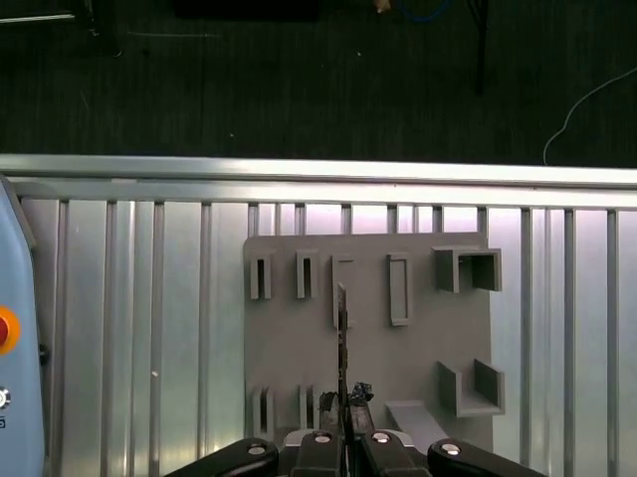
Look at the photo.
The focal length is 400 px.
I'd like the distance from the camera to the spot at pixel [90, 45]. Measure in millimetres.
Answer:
about 1115 millimetres
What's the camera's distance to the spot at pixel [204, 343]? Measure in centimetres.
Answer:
about 32.9 centimetres
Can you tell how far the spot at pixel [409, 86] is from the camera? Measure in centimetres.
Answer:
about 114.7 centimetres
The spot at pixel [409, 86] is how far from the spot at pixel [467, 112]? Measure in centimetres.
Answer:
about 18.7 centimetres
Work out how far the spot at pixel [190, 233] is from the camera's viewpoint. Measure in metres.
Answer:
about 0.330 metres
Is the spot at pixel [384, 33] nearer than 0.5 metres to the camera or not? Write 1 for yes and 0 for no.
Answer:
0
